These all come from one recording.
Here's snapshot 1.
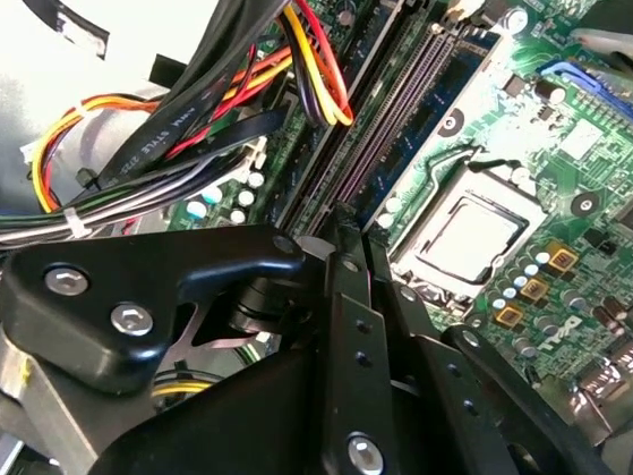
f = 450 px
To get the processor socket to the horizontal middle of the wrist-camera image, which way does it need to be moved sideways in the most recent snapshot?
left
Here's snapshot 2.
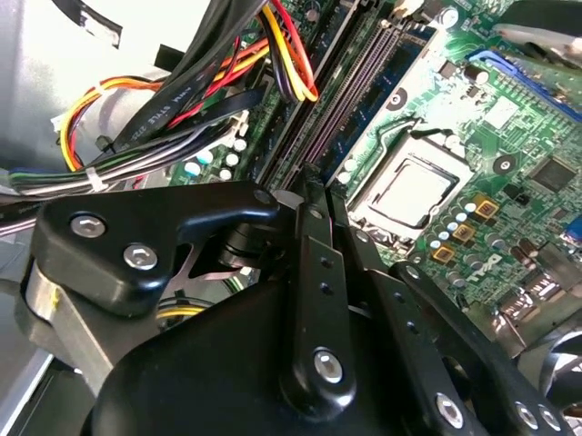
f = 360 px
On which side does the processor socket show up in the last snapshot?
right
